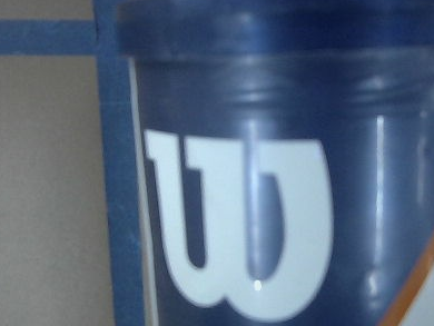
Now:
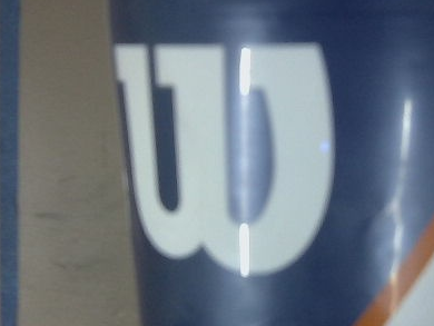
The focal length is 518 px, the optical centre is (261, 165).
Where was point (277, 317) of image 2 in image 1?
moved
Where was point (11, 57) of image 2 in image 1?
out of view
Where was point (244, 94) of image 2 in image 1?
moved
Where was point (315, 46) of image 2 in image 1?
moved
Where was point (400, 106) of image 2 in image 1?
moved
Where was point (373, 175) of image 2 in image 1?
moved
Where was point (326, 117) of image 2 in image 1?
moved
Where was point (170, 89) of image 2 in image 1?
moved
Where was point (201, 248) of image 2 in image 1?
moved
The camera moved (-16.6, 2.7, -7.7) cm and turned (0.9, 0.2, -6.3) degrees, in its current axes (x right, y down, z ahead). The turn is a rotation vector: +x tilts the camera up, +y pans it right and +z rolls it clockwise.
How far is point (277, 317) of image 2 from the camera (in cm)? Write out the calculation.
Match in image 1: it moved, so can't triangulate
Estimated depth ≈ 7.9 cm
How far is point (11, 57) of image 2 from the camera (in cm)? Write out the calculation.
Match in image 1: out of view, so can't triangulate
Estimated depth ≈ 23.8 cm
